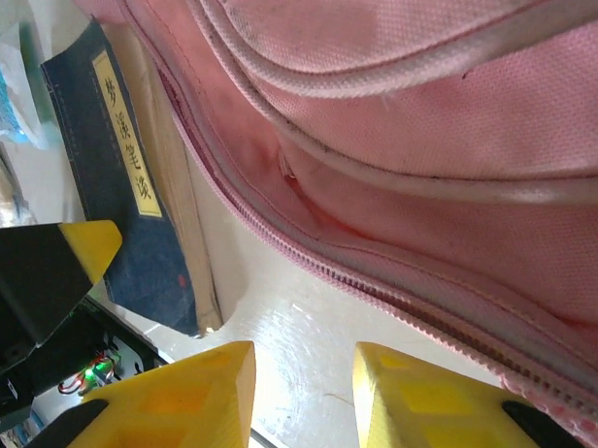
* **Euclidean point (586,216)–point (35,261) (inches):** 8.3
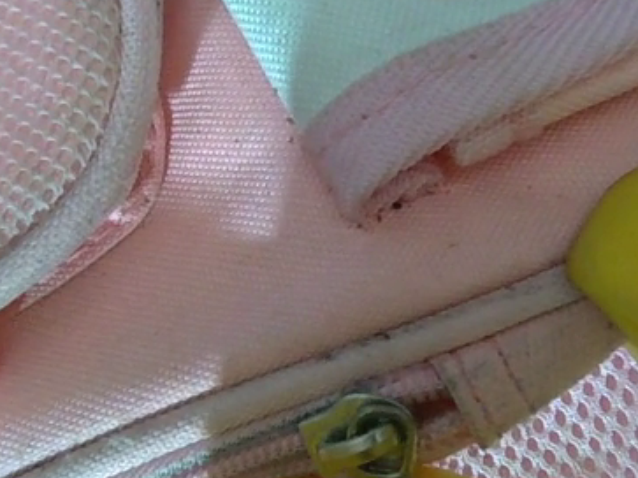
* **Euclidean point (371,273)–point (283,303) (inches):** 0.4
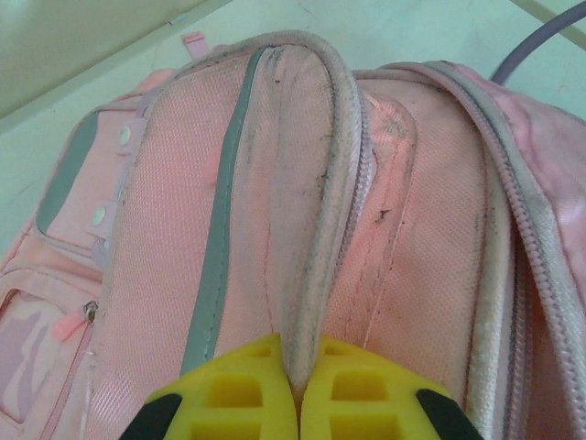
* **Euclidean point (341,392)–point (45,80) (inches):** 18.7
